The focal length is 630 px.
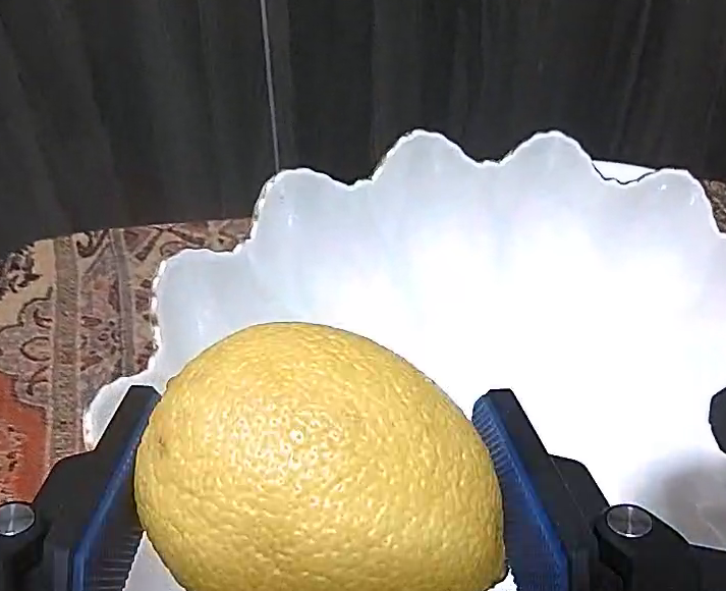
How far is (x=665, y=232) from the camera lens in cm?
25.7

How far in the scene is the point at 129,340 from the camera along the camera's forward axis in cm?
27.3

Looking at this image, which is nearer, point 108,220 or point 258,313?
point 258,313

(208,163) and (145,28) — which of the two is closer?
(145,28)

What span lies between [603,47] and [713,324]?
0.524 meters

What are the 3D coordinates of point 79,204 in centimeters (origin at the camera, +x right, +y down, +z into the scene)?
(-32.9, -10.2, 67.3)

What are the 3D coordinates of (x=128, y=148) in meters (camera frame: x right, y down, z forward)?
(-0.253, -0.157, 0.632)

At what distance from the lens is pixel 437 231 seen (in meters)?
0.272

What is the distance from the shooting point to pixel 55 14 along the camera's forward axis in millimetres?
502

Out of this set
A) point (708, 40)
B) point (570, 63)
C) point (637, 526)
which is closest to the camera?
point (637, 526)

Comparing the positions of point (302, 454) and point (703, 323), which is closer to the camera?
point (302, 454)

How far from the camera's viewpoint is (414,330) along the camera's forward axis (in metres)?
0.267

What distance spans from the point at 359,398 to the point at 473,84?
0.638m

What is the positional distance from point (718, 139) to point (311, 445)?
63.4cm

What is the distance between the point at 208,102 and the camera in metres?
0.614

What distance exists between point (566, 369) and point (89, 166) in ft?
1.872

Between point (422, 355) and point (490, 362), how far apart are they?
0.097ft

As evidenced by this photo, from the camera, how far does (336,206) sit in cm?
25.6

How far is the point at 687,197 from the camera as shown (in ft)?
0.821

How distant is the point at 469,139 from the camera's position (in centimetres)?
71.8

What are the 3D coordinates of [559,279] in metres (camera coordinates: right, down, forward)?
(0.089, -0.006, 0.274)

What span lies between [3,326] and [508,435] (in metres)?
0.265

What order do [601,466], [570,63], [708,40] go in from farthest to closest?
[570,63] → [708,40] → [601,466]
